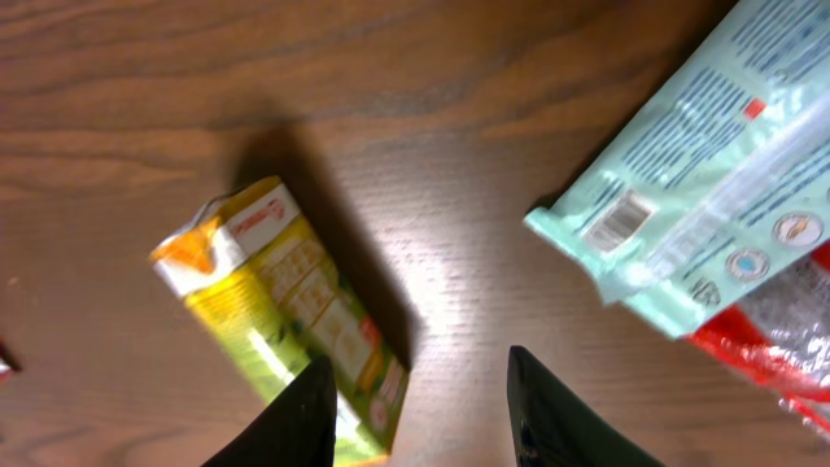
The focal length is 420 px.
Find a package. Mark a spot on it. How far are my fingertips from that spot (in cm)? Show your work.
Where the fingertips would meet: pixel (410, 386), depth ~ 9.5 cm
Package: pixel (247, 266), depth ~ 16.8 cm
Ahead = object depth - fingertip depth = 16.8 - 9.5 = 7.3 cm
Right of the fingertips ~ -6.6 cm
Down from the fingertips ~ -2.1 cm
Distance = sqrt(ahead**2 + right**2 + down**2) = sqrt(7.3**2 + (-6.6)**2 + (-2.1)**2) = 10.1 cm
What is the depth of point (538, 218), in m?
0.181
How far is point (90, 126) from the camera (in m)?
0.214
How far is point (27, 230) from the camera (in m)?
0.250
